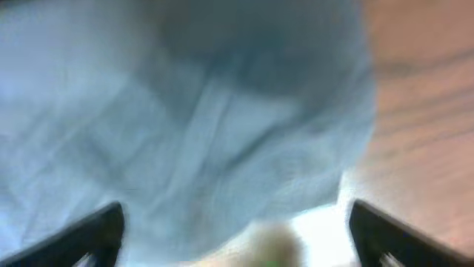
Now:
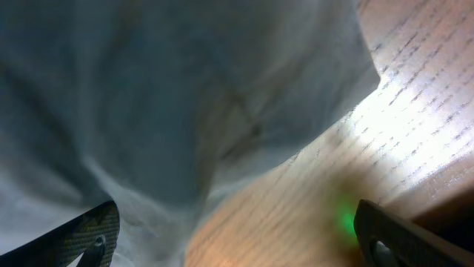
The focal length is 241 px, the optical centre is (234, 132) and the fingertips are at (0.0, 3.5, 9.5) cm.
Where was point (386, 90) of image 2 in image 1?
[338, 208]
